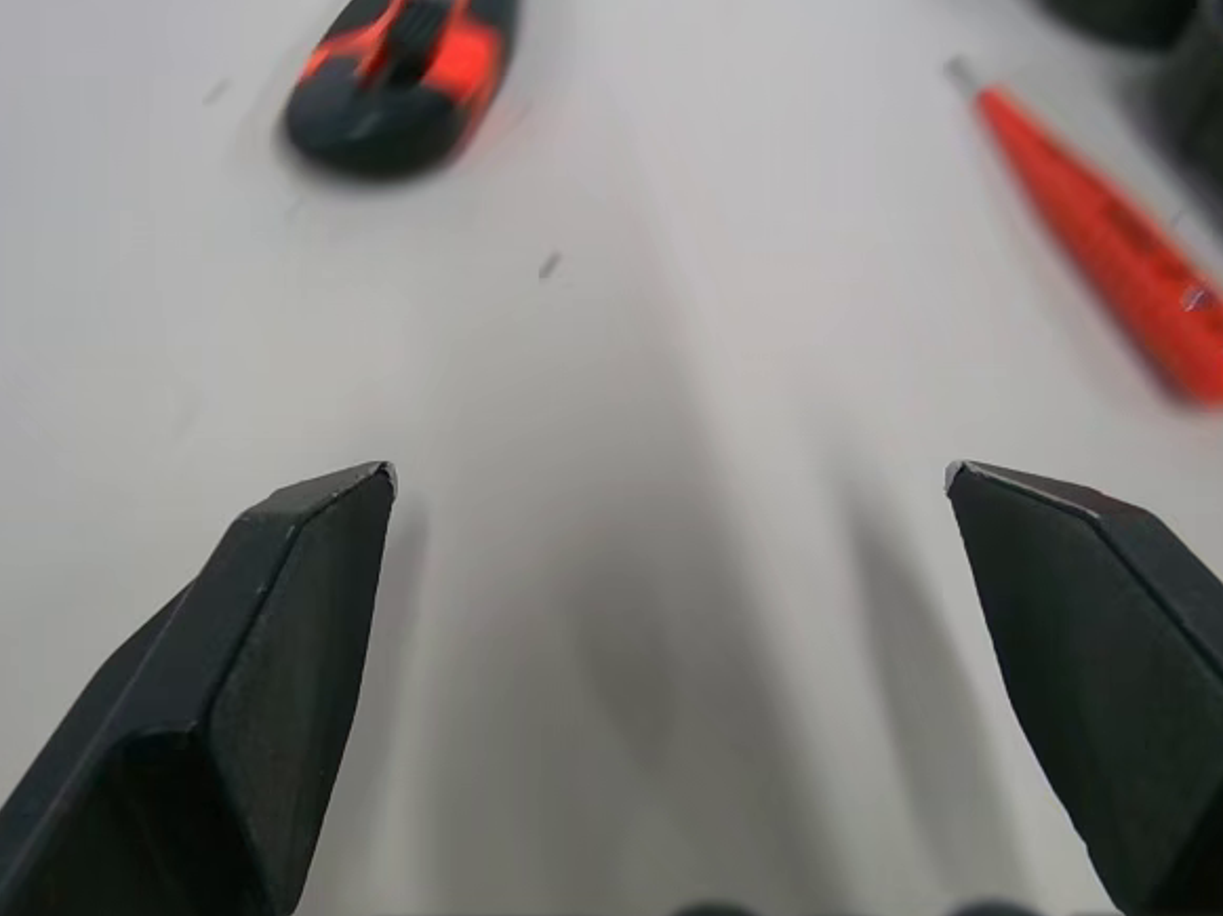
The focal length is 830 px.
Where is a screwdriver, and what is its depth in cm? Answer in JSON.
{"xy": [1184, 325], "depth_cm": 14.6}
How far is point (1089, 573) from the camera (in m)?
0.07
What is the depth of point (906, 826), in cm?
10.6
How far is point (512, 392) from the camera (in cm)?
13.8
